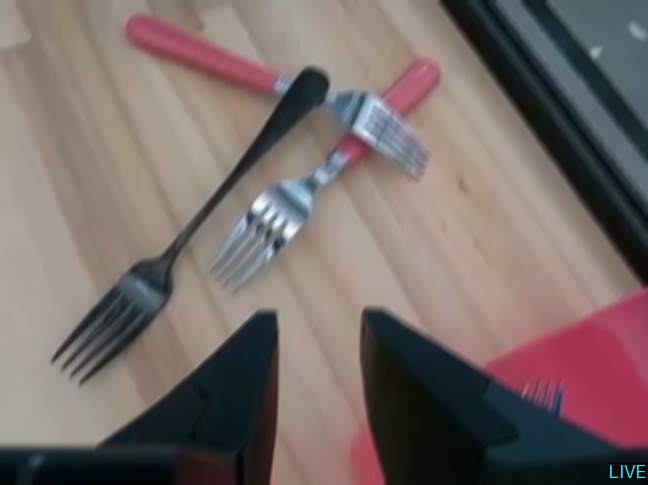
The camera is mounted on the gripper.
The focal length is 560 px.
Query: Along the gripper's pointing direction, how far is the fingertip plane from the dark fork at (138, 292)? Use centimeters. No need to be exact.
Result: 15
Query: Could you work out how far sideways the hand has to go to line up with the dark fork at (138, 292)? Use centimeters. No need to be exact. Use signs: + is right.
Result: -8
